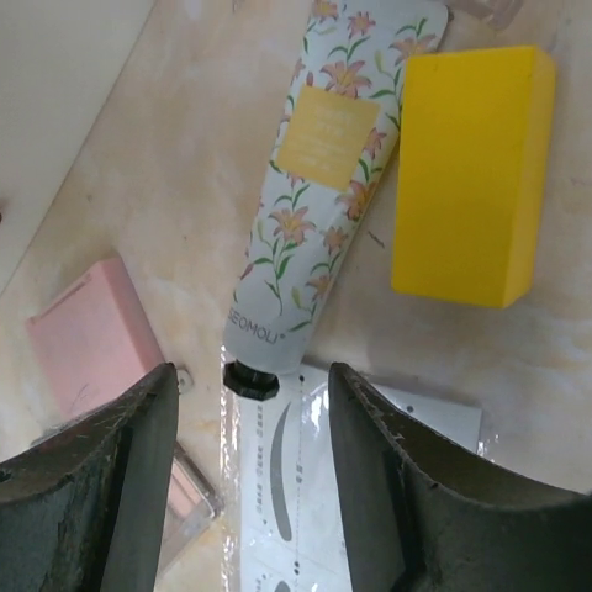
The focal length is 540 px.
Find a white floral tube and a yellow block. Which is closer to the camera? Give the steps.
White floral tube: pixel (338, 128), depth: about 13.8 cm
Yellow block: pixel (480, 93), depth: about 10.1 cm
Compare the depths: 10.1 < 13.8
Answer: yellow block
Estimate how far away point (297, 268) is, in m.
0.144
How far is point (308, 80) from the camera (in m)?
0.143
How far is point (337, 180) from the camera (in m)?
0.138
